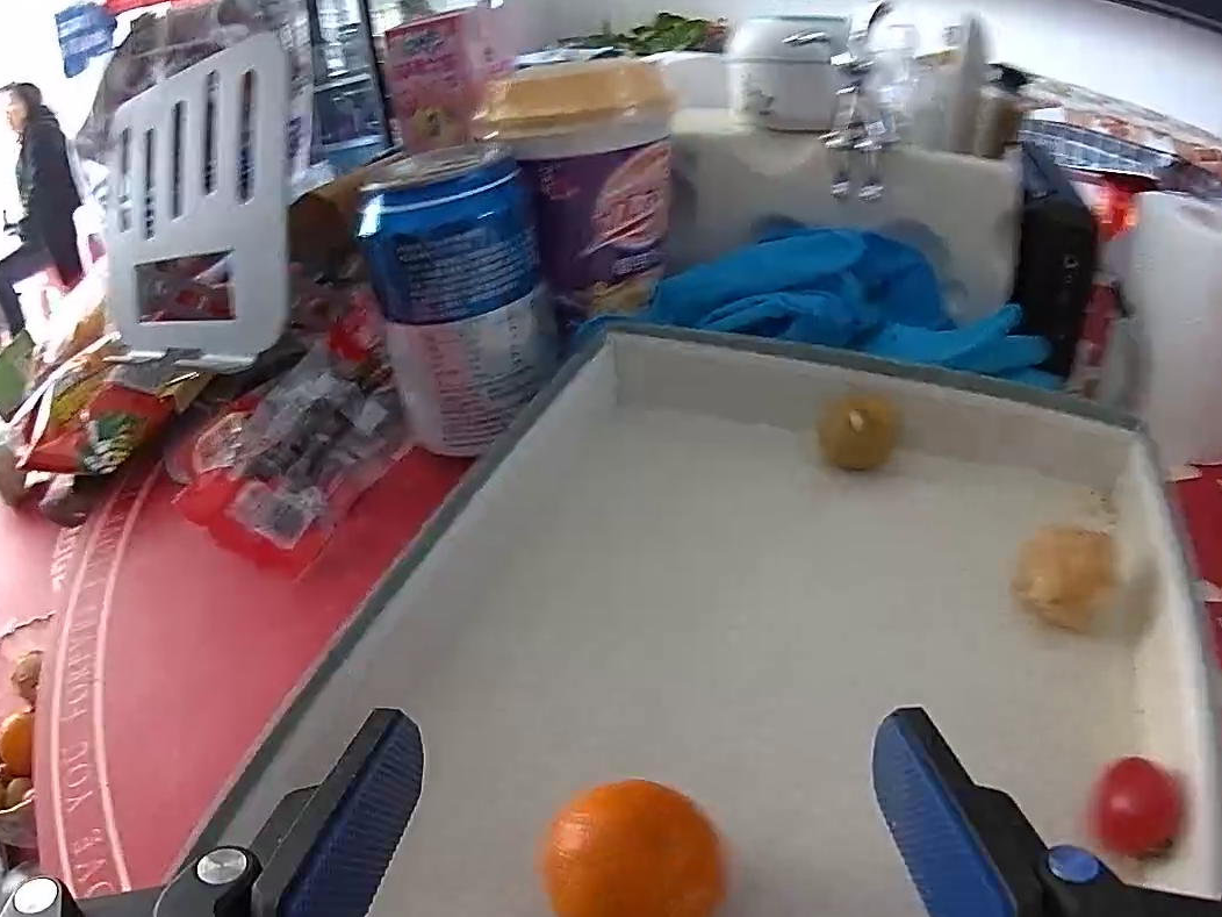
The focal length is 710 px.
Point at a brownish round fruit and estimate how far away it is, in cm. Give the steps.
Pixel: (856, 434)
Edge pixels: (859, 392), (859, 473)
Apparent size = 473 - 392 = 81 px
Real size: about 2.8 cm
Depth = focal length * real size / apparent size = 710 * 2.8 / 81 = 24.5 cm
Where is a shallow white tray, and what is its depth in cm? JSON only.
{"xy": [1169, 553], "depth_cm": 16.6}
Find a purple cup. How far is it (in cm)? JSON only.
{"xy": [598, 186], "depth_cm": 24.0}
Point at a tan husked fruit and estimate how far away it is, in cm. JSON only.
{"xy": [1066, 577], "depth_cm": 17.1}
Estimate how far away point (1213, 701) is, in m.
0.127
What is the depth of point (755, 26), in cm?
24.0
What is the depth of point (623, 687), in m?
0.185
